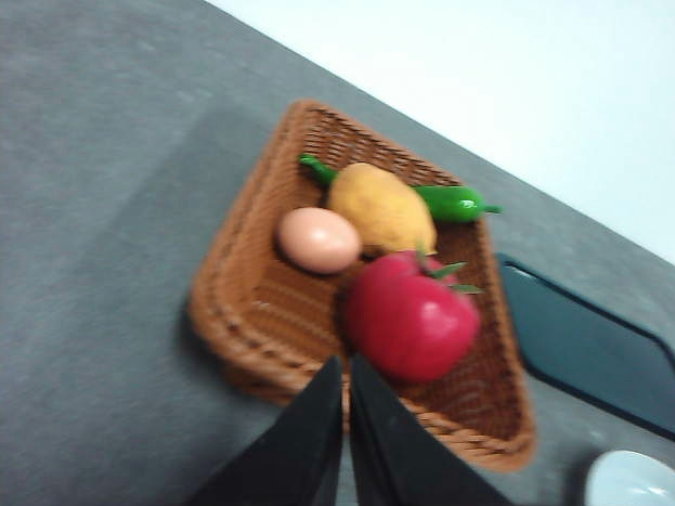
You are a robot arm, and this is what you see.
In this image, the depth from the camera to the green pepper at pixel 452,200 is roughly 417 millimetres.
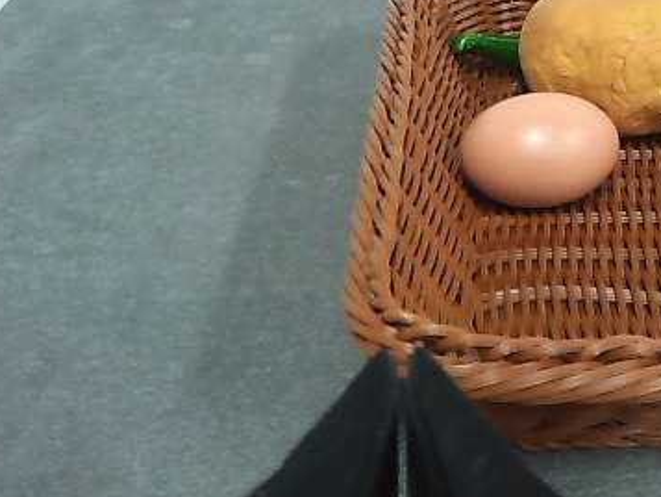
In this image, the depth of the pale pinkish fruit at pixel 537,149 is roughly 297 millimetres.
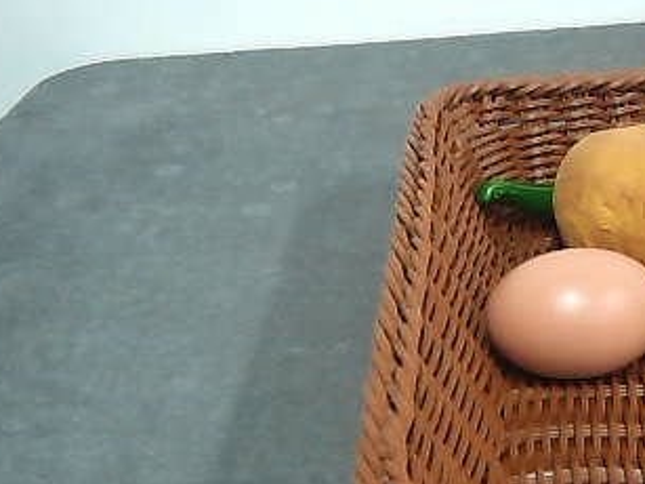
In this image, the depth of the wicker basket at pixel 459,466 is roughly 255 millimetres.
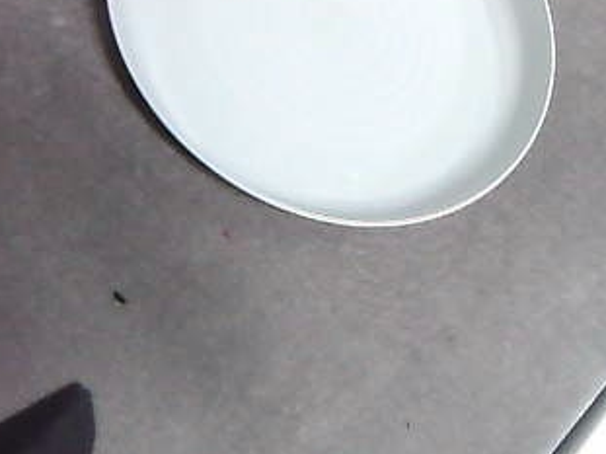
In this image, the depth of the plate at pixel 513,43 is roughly 385 millimetres.
